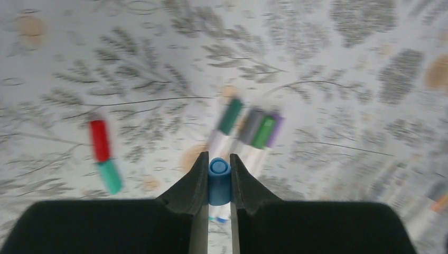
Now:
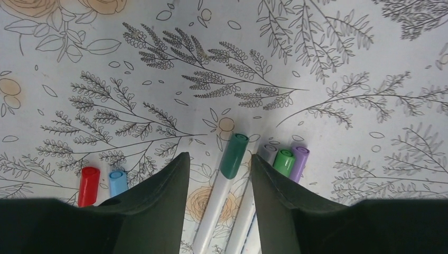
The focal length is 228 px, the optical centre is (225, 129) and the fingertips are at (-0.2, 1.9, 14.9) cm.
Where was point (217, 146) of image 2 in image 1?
[217, 109]
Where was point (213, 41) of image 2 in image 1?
[231, 23]
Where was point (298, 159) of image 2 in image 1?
[276, 123]
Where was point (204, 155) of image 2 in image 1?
[205, 116]
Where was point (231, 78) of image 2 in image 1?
[238, 54]
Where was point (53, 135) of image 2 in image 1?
[65, 83]
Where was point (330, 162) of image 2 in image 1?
[293, 129]
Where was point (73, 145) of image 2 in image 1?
[85, 96]
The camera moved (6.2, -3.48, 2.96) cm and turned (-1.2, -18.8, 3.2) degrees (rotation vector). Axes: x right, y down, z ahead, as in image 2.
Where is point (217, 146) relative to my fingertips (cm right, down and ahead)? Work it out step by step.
In image 1: (217, 109)
Lens distortion: small
Without the rotation = (217, 109) rotated by (1.2, 18.8, -3.2) degrees = (292, 102)
Parallax in x = 292 − 217 = 75 px
Pixels from centre = 292 − 225 = 67 px
Depth = (focal length × move right − pixels from centre × move ahead) / parallax = (228 × 6.2 − 67 × 2.96) / 75 = (1413.6 − 198.32) / 75 = 1215.28 / 75 = 16.2 cm
Right of the camera = (x − centre x) × depth / focal length = (217 − 225) × 16.2 / 228 = -0.6 cm
Down from the camera = (y − centre y) × depth / focal length = (146 − 129) × 16.2 / 228 = 1.2 cm
Offset = (right, down, depth) − fingertips = (-0.6, 1.2, 16.2) − (-0.2, 1.9, 14.9) = (-0.4, -0.7, 1.3) cm
Between the fingers? maybe
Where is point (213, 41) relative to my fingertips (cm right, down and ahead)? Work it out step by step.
In image 1: (231, 23)
Lens distortion: small
Without the rotation = (231, 23) rotated by (1.2, 18.8, -3.2) degrees = (303, 8)
Parallax in x = 303 − 213 = 90 px
Pixels from centre = 303 − 225 = 78 px
Depth = (focal length × move right − pixels from centre × move ahead) / parallax = (228 × 6.2 − 78 × 2.96) / 90 = (1413.6 − 230.88) / 90 = 1182.72 / 90 = 13.1 cm
Right of the camera = (x − centre x) × depth / focal length = (213 − 225) × 13.1 / 228 = -0.7 cm
Down from the camera = (y − centre y) × depth / focal length = (41 − 129) × 13.1 / 228 = -5.1 cm
Offset = (right, down, depth) − fingertips = (-0.7, -5.1, 13.1) − (-0.2, 1.9, 14.9) = (-0.5, -7.0, -1.8) cm
Between the fingers? no
